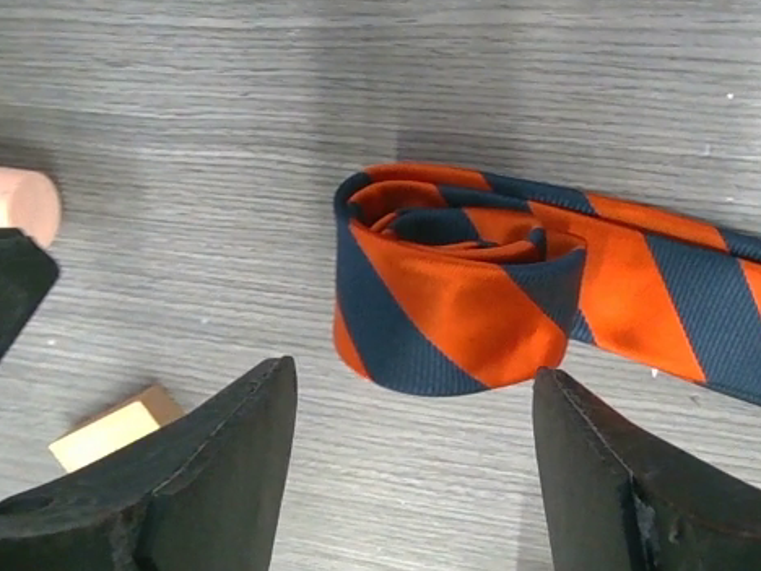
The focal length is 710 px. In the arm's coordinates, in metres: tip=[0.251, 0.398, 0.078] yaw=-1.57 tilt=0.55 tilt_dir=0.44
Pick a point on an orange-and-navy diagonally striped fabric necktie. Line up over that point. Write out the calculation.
Orange-and-navy diagonally striped fabric necktie: pixel (498, 267)
Spot straight below the gripper: (422, 358)
Gap right in the picture ≈ 0.015 m
Gap up in the picture ≈ 0.022 m
Picture right, in the arm's axes = (cos(yaw), sin(yaw)) = (cos(-1.57), sin(-1.57)) = (0.001, -1.000)
Picture up, in the arm's axes = (-sin(yaw), cos(yaw)) = (1.000, 0.001)
Move = gap right · picture right + gap up · picture up = 0.015 · (0.001, -1.000) + 0.022 · (1.000, 0.001) = (0.022, -0.015) m
Goal = tip + move = (0.251, 0.398) + (0.022, -0.015) = (0.273, 0.383) m
Distance to move = √(0.022² + (-0.015)²) = 0.027 m
Lined up to begin with (within 0.02 m)? 0.027 ≥ 0.02, so no
